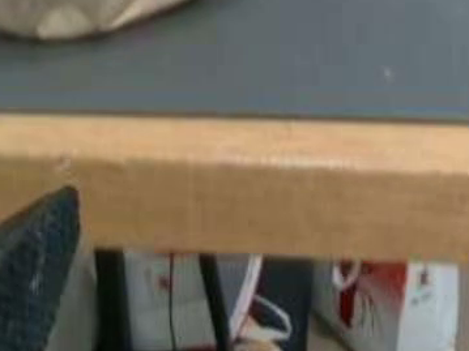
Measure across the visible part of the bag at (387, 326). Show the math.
Actual span ≈ 26.6 cm
Opposite edges: (329, 326), (455, 328)
Span in the image = √((455 − 329)² + (328 − 326)²) = 126 px
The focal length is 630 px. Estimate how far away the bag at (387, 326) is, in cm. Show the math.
Distance from the camera = focal length × actual span / span in the image = 630 × 26.6 / 126 = 133.0 cm
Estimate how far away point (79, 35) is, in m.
0.246
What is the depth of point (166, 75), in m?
0.213
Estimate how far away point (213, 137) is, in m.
0.173
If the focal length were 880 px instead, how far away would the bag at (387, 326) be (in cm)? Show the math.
Distance from the camera = focal length × actual span / span in the image = 880 × 26.6 / 126 = 185.8 cm
